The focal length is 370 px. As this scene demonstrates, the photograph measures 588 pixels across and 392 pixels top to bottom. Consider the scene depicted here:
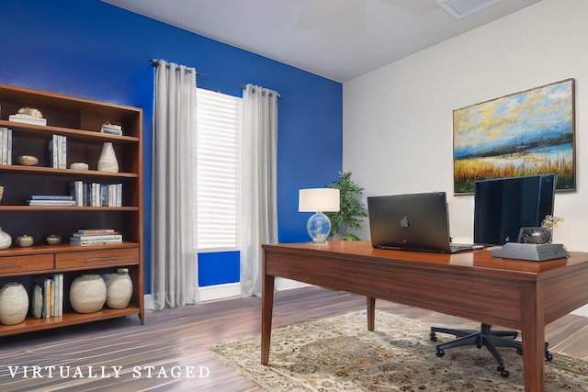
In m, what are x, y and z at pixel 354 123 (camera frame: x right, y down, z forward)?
(0.86, -1.04, 5.31)

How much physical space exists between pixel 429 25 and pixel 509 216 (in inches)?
93.2

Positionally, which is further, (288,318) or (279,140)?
(279,140)

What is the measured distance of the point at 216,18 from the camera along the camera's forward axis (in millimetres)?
3705

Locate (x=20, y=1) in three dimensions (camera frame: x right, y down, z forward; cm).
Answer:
(-224, -159, 304)

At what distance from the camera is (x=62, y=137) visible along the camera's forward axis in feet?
9.70

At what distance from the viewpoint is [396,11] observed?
11.7ft

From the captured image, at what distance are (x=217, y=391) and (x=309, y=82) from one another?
4128 millimetres

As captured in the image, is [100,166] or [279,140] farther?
[279,140]

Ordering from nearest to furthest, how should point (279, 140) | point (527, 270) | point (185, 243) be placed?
point (527, 270)
point (185, 243)
point (279, 140)

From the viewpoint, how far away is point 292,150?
15.9 ft

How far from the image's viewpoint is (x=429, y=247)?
5.52 ft

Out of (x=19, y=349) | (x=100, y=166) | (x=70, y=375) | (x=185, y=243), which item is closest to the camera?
(x=70, y=375)

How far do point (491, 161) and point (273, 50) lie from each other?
2728mm

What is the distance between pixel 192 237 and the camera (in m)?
3.82

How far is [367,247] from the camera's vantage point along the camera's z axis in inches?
80.4

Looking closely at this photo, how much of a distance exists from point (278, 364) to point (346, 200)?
3.00 m

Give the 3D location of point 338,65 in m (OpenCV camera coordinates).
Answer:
(0.58, -1.71, 4.87)

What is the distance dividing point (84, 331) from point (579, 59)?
468 cm

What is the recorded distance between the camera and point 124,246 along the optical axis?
3109mm

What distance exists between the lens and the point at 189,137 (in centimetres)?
385

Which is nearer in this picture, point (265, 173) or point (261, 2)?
point (261, 2)

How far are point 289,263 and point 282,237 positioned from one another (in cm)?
260
